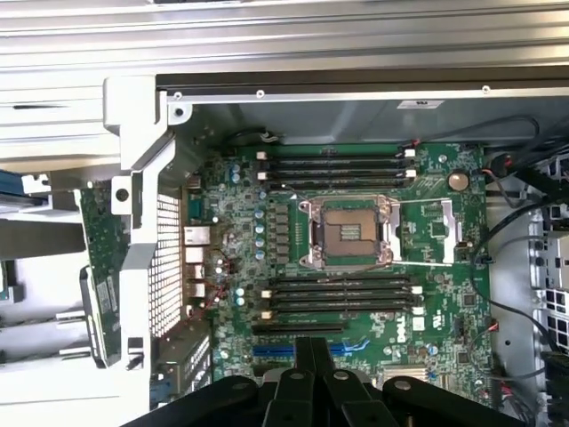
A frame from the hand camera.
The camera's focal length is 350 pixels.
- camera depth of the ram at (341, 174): 360 mm
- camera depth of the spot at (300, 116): 267 mm
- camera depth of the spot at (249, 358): 355 mm
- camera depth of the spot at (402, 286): 352 mm
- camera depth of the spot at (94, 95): 384 mm
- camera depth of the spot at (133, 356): 206 mm
